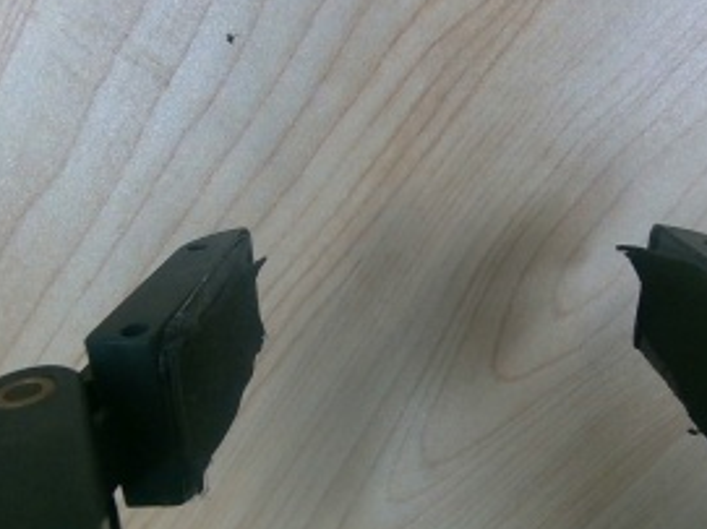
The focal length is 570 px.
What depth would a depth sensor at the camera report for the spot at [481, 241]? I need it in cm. roughly 13.0cm
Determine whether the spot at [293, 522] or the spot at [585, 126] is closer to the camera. the spot at [585, 126]
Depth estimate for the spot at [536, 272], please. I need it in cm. roughly 13.0cm
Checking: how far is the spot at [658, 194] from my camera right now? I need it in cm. roughly 12.2cm
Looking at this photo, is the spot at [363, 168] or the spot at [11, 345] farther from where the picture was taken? the spot at [11, 345]
